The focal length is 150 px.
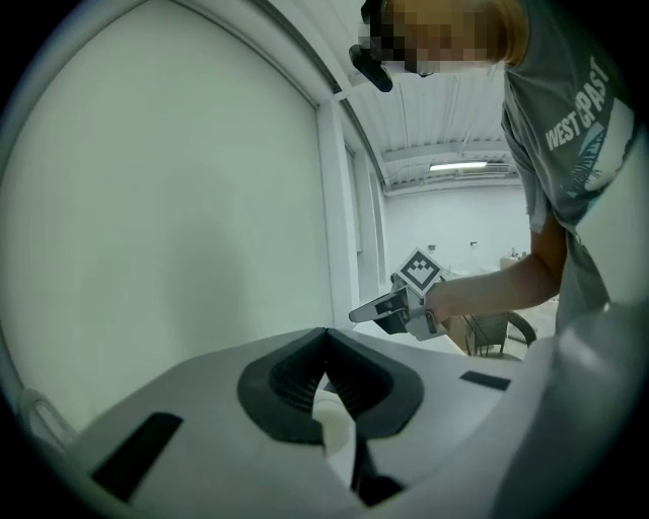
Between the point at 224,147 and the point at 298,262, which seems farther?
the point at 298,262

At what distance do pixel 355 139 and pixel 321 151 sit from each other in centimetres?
92.4

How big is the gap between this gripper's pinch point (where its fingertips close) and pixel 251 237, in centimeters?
56.8

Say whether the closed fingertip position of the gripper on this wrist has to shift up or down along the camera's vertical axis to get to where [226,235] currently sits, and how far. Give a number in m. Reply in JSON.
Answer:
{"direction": "up", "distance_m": 0.126}

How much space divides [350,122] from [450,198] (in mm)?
3342

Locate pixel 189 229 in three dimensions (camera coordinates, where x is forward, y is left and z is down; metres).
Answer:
(0.360, 0.398, -0.080)

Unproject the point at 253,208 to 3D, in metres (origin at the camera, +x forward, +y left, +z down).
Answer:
(0.584, 0.295, -0.200)

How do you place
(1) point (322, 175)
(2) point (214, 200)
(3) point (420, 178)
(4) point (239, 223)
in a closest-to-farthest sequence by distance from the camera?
(2) point (214, 200)
(4) point (239, 223)
(1) point (322, 175)
(3) point (420, 178)

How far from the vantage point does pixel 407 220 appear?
366.0cm

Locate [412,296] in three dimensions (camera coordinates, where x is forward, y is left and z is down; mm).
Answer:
(244, -155, 71)

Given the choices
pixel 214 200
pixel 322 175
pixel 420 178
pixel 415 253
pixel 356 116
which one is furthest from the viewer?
pixel 420 178

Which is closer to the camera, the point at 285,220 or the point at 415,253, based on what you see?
the point at 415,253

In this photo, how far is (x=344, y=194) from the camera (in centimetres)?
108.9

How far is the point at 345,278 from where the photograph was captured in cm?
112.3

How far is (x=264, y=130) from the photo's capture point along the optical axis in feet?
2.012

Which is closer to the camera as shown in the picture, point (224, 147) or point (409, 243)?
point (224, 147)

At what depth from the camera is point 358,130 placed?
161.8cm

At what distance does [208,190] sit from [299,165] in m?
0.644

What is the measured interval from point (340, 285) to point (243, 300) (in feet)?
2.472

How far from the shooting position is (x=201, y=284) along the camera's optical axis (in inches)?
15.24

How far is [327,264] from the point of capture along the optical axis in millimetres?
1150

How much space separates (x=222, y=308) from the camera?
0.442 m

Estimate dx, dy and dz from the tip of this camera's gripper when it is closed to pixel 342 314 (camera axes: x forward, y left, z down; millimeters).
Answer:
(1050, -133, 407)

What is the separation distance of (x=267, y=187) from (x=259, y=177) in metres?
0.058

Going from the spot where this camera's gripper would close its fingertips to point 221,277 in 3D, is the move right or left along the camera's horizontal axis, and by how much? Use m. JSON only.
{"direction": "left", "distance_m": 0.350}

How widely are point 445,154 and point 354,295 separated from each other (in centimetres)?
291.9

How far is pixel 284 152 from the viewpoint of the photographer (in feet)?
2.490
